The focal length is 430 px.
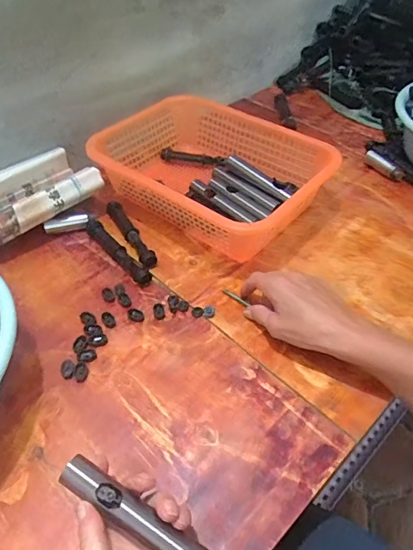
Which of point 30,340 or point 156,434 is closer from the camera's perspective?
point 156,434

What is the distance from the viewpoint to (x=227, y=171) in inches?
28.04

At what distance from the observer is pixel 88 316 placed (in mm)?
540

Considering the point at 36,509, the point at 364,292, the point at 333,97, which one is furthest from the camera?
the point at 333,97

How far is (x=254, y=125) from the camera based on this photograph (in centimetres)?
71.4

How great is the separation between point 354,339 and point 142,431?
0.240 m

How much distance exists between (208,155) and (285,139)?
6.08 inches

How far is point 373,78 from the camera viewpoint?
0.941m

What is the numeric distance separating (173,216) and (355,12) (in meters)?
0.717

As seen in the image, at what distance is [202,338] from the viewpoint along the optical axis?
1.716ft

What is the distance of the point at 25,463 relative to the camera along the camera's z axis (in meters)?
0.422

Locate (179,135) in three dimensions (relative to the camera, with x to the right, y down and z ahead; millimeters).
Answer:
(-51, -260, 810)

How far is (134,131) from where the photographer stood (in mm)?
722

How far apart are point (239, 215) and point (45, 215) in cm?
28.0

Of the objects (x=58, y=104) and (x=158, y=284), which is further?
(x=58, y=104)

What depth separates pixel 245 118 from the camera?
0.719 metres

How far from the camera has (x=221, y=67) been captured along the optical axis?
86.0cm

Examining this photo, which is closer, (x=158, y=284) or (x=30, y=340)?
(x=30, y=340)

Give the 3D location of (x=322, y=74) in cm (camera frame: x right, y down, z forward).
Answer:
(26.1, -45.1, 97.4)

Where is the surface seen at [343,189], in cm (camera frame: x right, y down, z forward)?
(23.0, -14.5, 73.0)

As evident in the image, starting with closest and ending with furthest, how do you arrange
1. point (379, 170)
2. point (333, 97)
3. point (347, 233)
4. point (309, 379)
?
1. point (309, 379)
2. point (347, 233)
3. point (379, 170)
4. point (333, 97)

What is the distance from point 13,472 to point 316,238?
0.482 metres

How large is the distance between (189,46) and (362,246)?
47.4 centimetres
